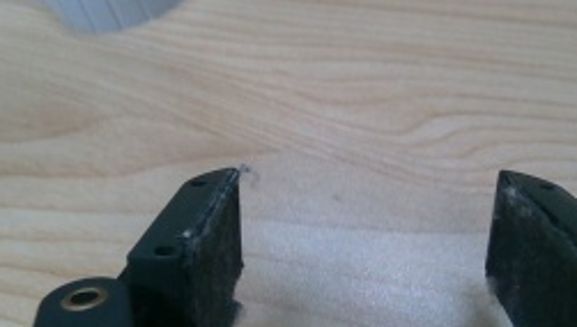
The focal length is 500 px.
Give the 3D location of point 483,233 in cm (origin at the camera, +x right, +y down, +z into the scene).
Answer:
(4.9, 1.7, 12.0)

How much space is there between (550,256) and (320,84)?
0.323 feet

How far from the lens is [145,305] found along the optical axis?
0.072 metres

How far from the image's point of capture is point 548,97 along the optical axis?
143 millimetres

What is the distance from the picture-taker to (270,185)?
13.9 cm

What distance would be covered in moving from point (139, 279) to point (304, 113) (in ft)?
0.300

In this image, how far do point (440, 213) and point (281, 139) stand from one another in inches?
2.00

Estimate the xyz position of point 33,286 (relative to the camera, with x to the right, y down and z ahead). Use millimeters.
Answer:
(-65, 32, 131)

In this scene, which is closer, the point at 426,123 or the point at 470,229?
the point at 470,229

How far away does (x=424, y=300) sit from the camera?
11.3cm

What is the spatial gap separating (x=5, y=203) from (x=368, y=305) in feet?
0.356

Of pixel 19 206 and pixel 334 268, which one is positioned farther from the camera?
pixel 19 206

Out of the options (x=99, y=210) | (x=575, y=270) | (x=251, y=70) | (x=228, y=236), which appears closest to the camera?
(x=575, y=270)

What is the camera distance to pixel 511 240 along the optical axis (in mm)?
88

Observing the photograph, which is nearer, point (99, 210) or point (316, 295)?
point (316, 295)

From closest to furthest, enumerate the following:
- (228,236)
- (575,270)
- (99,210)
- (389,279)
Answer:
(575,270) < (228,236) < (389,279) < (99,210)

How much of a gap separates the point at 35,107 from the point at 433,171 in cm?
13.1

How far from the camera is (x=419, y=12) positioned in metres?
0.173

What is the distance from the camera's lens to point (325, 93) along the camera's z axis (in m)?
0.157

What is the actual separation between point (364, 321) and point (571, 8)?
12.9cm

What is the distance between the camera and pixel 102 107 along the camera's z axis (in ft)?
0.552

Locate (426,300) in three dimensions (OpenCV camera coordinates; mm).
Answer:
(32, 32, 112)

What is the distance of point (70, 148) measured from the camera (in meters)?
0.160
